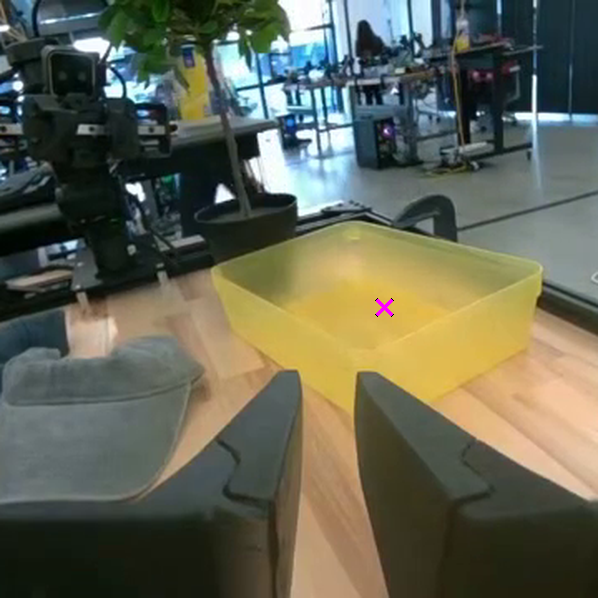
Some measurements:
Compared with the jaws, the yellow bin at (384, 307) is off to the right.
